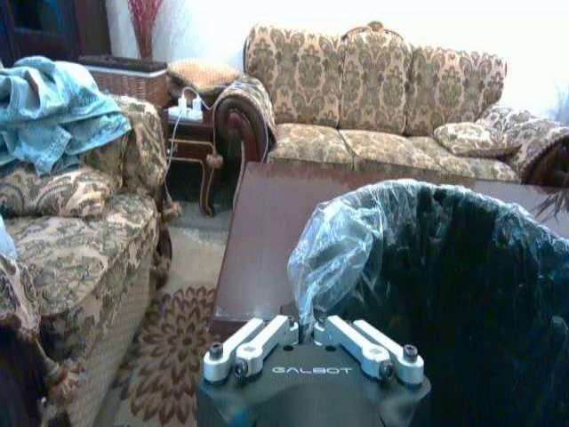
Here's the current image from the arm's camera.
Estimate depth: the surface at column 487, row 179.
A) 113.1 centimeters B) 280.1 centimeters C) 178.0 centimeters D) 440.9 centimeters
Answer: C
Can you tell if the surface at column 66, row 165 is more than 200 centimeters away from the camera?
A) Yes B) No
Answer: B
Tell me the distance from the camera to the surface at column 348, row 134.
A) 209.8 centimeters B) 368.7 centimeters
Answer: A
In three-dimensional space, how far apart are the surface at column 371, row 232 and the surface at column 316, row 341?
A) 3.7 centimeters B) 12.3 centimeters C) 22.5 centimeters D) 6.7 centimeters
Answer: D
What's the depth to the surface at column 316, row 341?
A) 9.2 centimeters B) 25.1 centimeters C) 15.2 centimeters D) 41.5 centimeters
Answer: C
